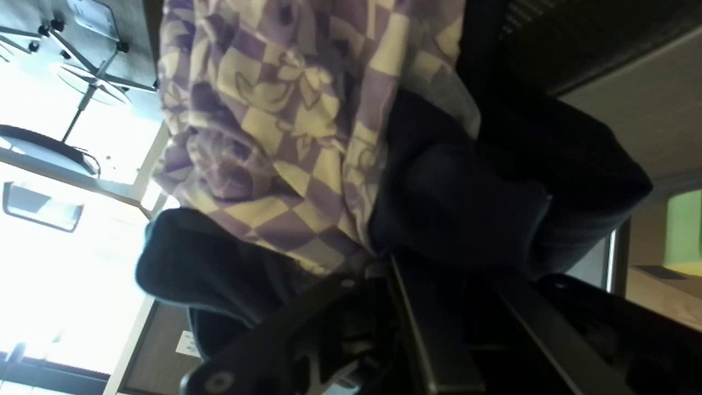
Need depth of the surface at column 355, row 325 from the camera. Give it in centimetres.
about 11.7 centimetres
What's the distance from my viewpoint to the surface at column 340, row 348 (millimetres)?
about 117 millimetres
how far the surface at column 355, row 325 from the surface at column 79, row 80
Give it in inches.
about 152.9 inches
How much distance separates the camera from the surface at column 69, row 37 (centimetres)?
about 286.0 centimetres
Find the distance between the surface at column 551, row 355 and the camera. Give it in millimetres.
about 84 millimetres
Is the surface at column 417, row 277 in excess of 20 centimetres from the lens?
no
